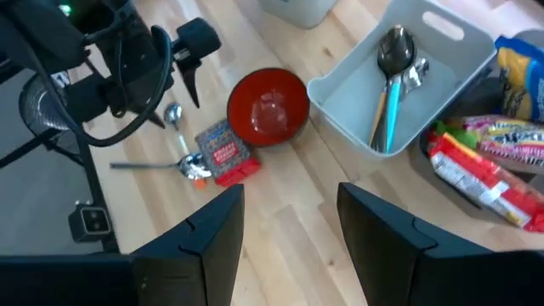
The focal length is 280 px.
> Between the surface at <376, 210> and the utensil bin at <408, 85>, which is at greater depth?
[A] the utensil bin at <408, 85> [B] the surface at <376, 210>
[A] the utensil bin at <408, 85>
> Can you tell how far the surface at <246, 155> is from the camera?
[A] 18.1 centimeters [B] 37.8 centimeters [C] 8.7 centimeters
[B] 37.8 centimeters
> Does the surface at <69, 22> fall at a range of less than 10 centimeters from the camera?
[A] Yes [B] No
[B] No
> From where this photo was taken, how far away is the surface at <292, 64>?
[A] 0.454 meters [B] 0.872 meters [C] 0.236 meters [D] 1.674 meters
[A] 0.454 meters
